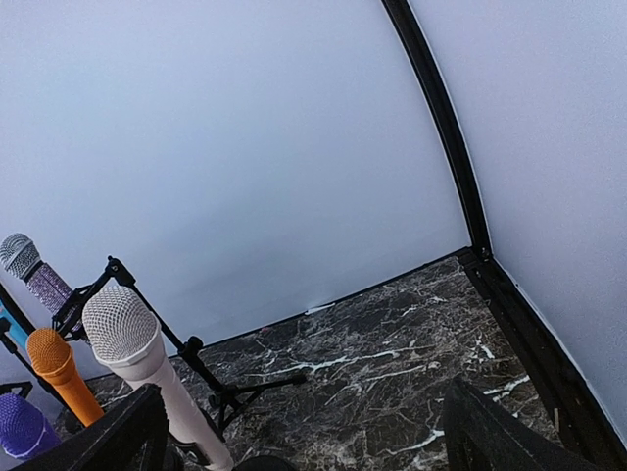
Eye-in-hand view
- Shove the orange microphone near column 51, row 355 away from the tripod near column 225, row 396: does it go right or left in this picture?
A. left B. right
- A.
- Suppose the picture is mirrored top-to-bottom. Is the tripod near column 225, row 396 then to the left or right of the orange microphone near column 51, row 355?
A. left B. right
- B.
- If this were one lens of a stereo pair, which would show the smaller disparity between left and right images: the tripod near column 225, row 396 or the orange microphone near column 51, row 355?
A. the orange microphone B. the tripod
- B.
